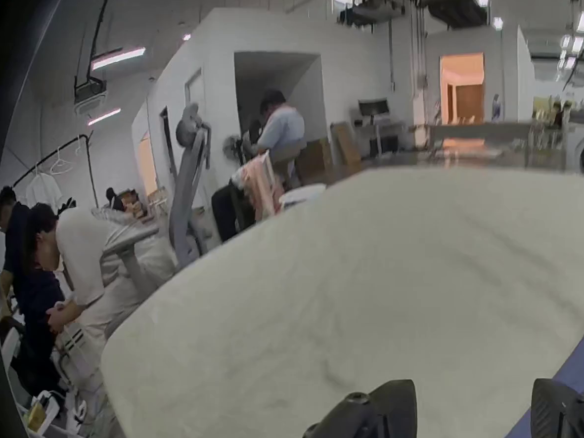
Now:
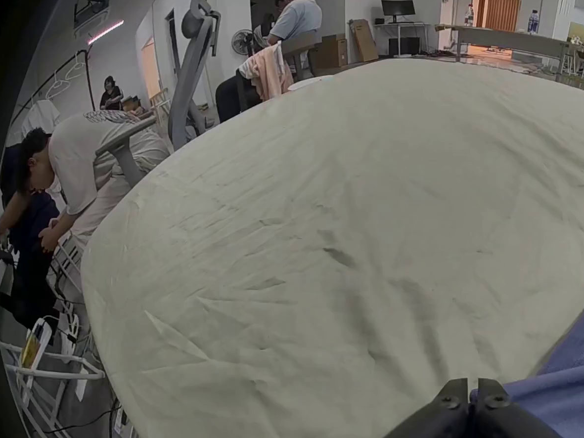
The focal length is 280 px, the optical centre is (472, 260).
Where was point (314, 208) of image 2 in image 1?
[311, 337]
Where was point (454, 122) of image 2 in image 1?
[424, 241]
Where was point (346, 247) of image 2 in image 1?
[340, 371]
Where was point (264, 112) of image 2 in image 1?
[260, 235]
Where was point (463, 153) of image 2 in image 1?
[431, 272]
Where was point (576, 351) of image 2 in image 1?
[529, 437]
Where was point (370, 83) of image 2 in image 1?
[350, 203]
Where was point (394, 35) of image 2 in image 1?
[373, 136]
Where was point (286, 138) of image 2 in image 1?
[281, 266]
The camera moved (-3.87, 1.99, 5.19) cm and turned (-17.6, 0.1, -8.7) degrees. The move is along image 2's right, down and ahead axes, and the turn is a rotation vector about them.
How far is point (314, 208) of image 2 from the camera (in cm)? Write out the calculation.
Same point in image 1: (311, 337)
Lens distortion: too large to triangulate
Depth: about 22.6 cm
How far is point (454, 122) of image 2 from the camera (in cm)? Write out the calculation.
Same point in image 1: (424, 241)
Lens distortion: too large to triangulate
Depth: about 38.0 cm
